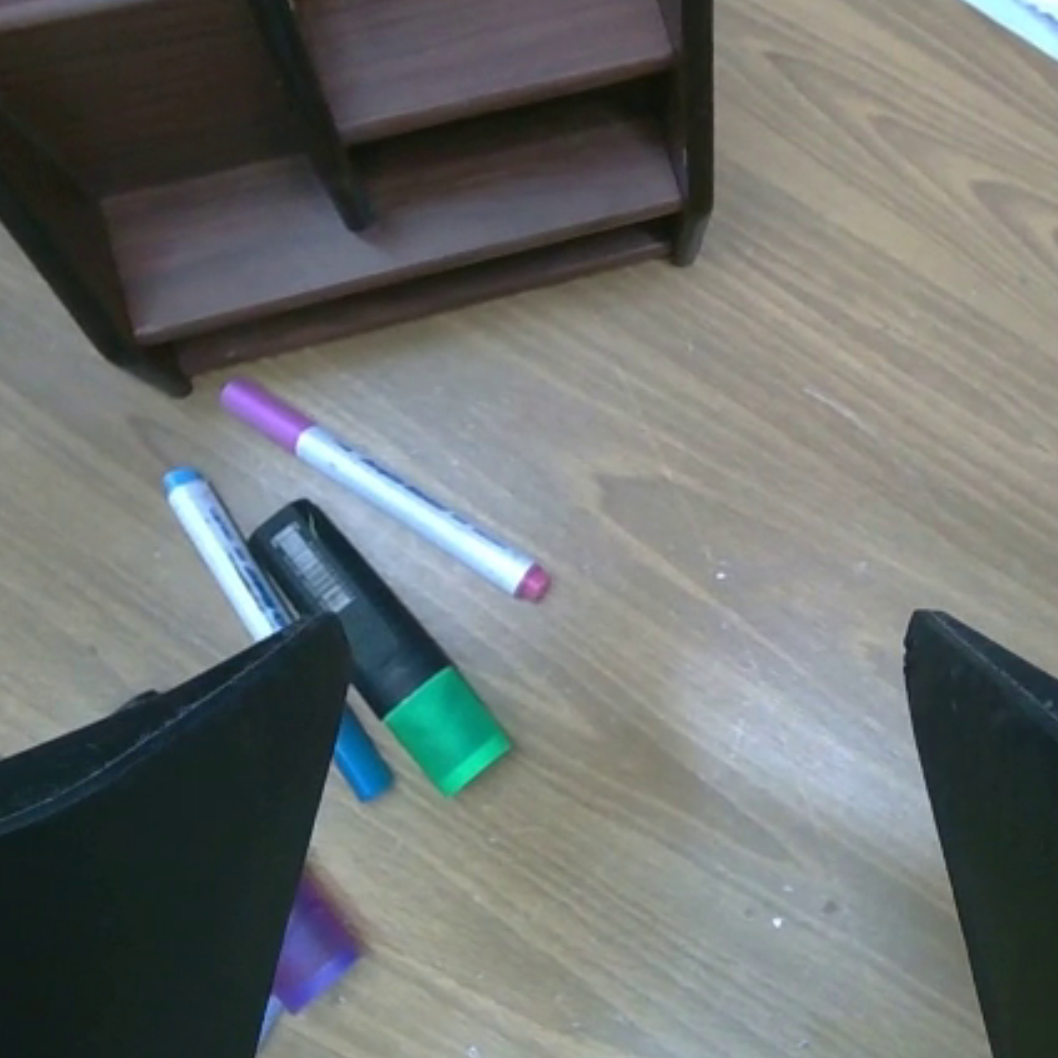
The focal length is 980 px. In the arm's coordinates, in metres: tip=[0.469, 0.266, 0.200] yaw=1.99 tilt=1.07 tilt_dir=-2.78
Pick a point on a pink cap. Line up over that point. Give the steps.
Pink cap: pixel (245, 400)
Going straight down, the gripper lands at: (594, 675)
Gap right in the image ≈ -0.114 m
Gap up in the image ≈ 0.090 m
Image right, in the arm's axes = (cos(yaw), sin(yaw)) = (cos(1.99), sin(1.99)) = (-0.407, 0.913)
Image up, in the arm's axes = (-sin(yaw), cos(yaw)) = (-0.913, -0.407)
Move = gap right × image right + gap up × image up = -0.114 × (-0.407, 0.913) + 0.090 × (-0.913, -0.407) = (-0.036, -0.141) m
New position = tip + move = (0.469, 0.266) + (-0.036, -0.141) = (0.433, 0.125) m
Distance to move = √((-0.036)² + (-0.141)²) = 0.146 m
Lined up to begin with (within 0.02 m)? 0.146 ≥ 0.02, so no
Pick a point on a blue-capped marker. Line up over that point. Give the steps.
Blue-capped marker: pixel (240, 570)
Going straight down, the gripper lands at: (594, 675)
Gap right in the image ≈ -0.112 m
Gap up in the image ≈ 0.034 m
Image right, in the arm's axes = (cos(yaw), sin(yaw)) = (cos(1.99), sin(1.99)) = (-0.407, 0.913)
Image up, in the arm's axes = (-sin(yaw), cos(yaw)) = (-0.913, -0.407)
Move = gap right × image right + gap up × image up = -0.112 × (-0.407, 0.913) + 0.034 × (-0.913, -0.407) = (0.015, -0.116) m
New position = tip + move = (0.469, 0.266) + (0.015, -0.116) = (0.484, 0.150) m
Distance to move = √(0.015² + (-0.116)²) = 0.117 m
Lined up to begin with (within 0.02 m)? 0.117 ≥ 0.02, so no
